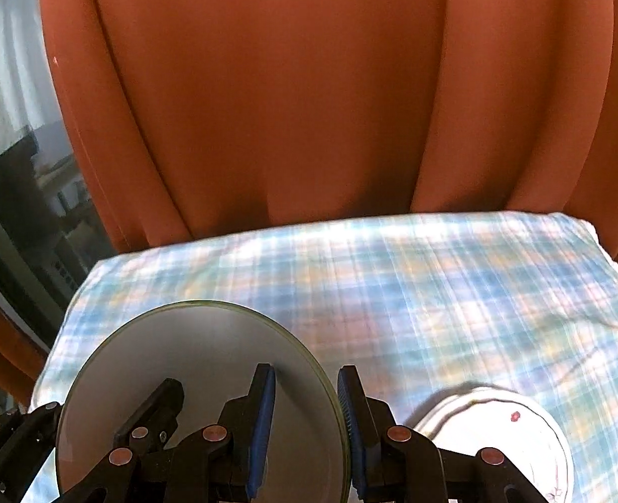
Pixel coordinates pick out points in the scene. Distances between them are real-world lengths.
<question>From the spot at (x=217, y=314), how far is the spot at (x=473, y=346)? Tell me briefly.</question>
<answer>Just about 35.9 cm.</answer>
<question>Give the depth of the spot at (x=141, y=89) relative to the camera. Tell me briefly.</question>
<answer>I'd estimate 36.5 cm.</answer>
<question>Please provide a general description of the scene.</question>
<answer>A table covered with a pale plaid cloth stands before an orange-brown curtain, with part of a window visible on the left. A large, round, greyish object with a thin rim is in the foreground near the black gripper, and a round white object with a small red mark lies on the right.</answer>
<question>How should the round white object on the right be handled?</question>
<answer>It should be grasped gently by its rim and kept level while it is lifted.</answer>
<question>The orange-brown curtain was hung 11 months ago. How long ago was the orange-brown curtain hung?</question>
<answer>11 months ago.</answer>
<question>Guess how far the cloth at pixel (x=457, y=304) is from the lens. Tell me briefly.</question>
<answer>The camera is 41.3 cm from the cloth at pixel (x=457, y=304).</answer>
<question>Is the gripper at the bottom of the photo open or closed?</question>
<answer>Open, with its fingers apart.</answer>
